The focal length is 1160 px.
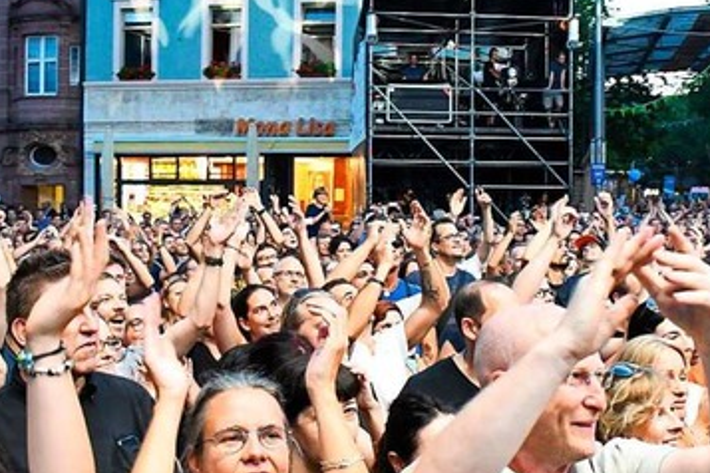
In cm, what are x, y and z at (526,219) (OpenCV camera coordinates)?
(225, -22, 1516)

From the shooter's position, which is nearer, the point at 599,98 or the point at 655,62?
the point at 599,98

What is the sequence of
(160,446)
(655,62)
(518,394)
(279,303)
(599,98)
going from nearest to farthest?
(518,394) → (160,446) → (279,303) → (599,98) → (655,62)

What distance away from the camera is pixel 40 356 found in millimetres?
2614

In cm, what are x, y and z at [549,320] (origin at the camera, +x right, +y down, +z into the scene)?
(44, 19, 259)

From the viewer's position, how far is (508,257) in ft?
33.0

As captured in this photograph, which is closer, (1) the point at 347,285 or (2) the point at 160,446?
(2) the point at 160,446

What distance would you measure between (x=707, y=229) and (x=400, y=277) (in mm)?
6418

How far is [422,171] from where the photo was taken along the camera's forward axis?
1898cm

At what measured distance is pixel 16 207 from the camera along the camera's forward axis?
31.3 meters

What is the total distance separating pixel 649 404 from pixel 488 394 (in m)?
1.88

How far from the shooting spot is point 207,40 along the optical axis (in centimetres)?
3188

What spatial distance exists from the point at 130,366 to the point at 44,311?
273 cm

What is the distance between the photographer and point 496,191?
1903cm

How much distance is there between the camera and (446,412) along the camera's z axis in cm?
367

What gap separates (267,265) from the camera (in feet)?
28.0

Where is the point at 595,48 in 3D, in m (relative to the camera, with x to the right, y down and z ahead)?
(4.52, -3.53, 21.48)

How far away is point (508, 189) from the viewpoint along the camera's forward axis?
1866cm

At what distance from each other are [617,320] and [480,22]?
59.4ft

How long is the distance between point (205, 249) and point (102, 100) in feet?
89.9

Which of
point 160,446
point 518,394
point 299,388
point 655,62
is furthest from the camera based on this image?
point 655,62

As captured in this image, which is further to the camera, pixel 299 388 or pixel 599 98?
pixel 599 98

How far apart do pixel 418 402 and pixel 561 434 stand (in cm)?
108
